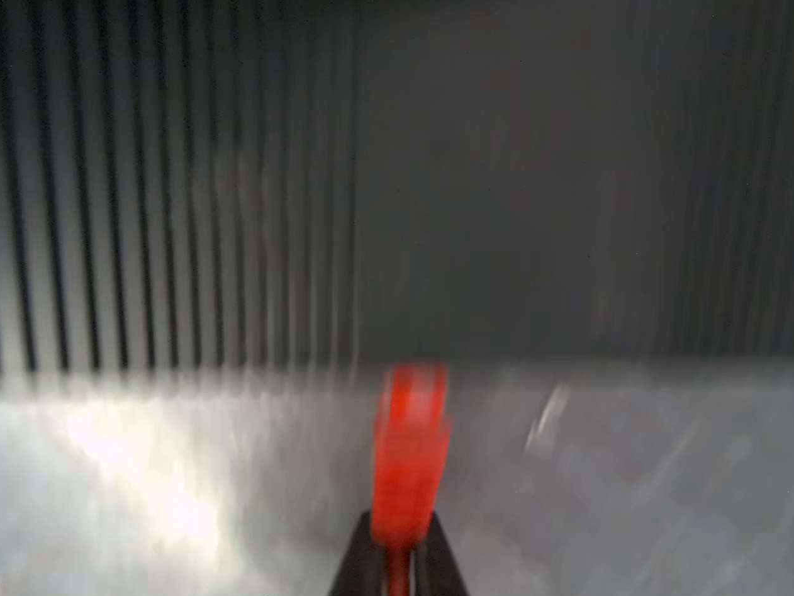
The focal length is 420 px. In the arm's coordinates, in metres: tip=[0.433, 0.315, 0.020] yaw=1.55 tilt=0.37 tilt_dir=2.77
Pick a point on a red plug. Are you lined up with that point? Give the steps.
Red plug: pixel (410, 445)
Where the gripper would land: (391, 533)
Error right in the image ≈ 0.003 m
Error up in the image ≈ 0.022 m
Image right, in the arm's axes = (cos(yaw), sin(yaw)) = (cos(1.55), sin(1.55)) = (0.021, 1.000)
Image up, in the arm's axes = (-sin(yaw), cos(yaw)) = (-1.000, 0.021)
Move = error right * image right + error up * image up = 0.003 * (0.021, 1.000) + 0.022 * (-1.000, 0.021) = (-0.022, 0.003) m
New position = tip + move = (0.433, 0.315) + (-0.022, 0.003) = (0.411, 0.318) m
Length of the move = sqrt((-0.022)^2 + 0.003^2) = 0.022 m
Lined up (within 0.02 m)? 0.022 >= 0.02, so no
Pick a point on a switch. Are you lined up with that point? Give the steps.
Switch: pixel (569, 157)
Where the gripper would land: (391, 533)
Error right in the image ≈ 0.037 m
Error up in the image ≈ 0.076 m
Image right, in the arm's axes = (cos(yaw), sin(yaw)) = (cos(1.55), sin(1.55)) = (0.021, 1.000)
Image up, in the arm's axes = (-sin(yaw), cos(yaw)) = (-1.000, 0.021)
Move = error right * image right + error up * image up = 0.037 * (0.021, 1.000) + 0.076 * (-1.000, 0.021) = (-0.075, 0.039) m
New position = tip + move = (0.433, 0.315) + (-0.075, 0.039) = (0.358, 0.354) m
Length of the move = sqrt((-0.075)^2 + 0.039^2) = 0.085 m
Lined up (within 0.02 m)? 0.085 >= 0.02, so no
